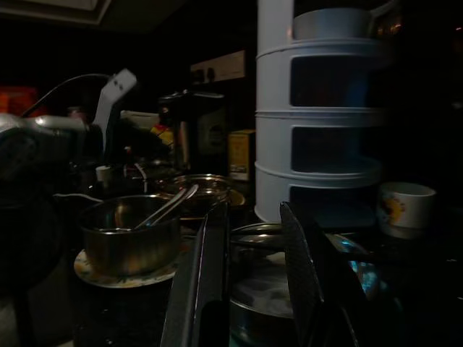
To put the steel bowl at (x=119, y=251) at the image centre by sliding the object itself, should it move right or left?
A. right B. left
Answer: A.
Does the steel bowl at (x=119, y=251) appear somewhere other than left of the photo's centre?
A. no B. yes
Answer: A.
